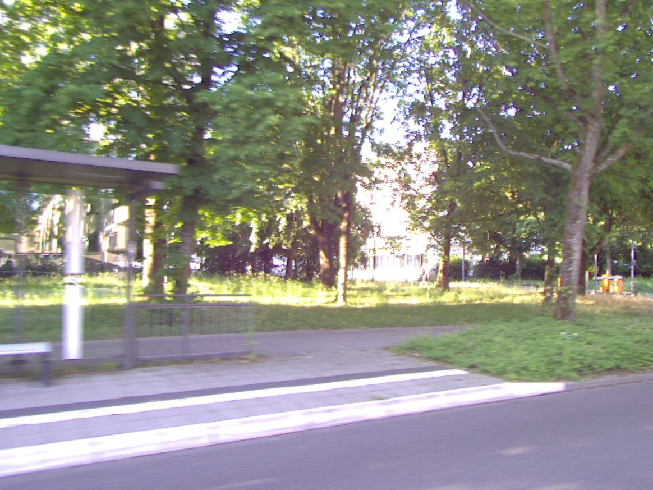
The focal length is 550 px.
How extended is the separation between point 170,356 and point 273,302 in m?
7.93

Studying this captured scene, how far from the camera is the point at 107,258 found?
4019cm

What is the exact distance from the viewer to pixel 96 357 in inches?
303

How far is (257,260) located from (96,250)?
12.9 meters

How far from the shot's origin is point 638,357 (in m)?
8.96

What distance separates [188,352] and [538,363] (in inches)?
191

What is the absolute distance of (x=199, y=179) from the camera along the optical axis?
11259 mm

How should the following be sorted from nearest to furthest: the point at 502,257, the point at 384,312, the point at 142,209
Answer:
the point at 142,209
the point at 384,312
the point at 502,257

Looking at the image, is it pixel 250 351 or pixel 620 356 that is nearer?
pixel 250 351

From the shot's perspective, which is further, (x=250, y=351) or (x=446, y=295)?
(x=446, y=295)

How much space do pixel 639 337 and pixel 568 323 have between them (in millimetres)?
1101

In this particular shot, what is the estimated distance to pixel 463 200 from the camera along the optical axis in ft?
60.3

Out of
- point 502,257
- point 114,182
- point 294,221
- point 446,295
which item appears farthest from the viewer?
point 502,257

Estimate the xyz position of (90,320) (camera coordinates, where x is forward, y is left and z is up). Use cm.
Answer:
(1111, 483, -148)

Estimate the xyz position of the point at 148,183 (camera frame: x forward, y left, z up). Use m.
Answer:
(6.16, 2.00, 0.67)

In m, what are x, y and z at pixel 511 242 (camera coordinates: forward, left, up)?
(49.52, -16.34, 0.19)

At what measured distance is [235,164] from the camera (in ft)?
31.0

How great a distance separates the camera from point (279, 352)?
8517 mm

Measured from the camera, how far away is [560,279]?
10.4m

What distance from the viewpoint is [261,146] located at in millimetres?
9138

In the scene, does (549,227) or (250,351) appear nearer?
(250,351)

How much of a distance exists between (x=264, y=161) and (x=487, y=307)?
33.0 feet

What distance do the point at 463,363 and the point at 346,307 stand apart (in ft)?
26.7
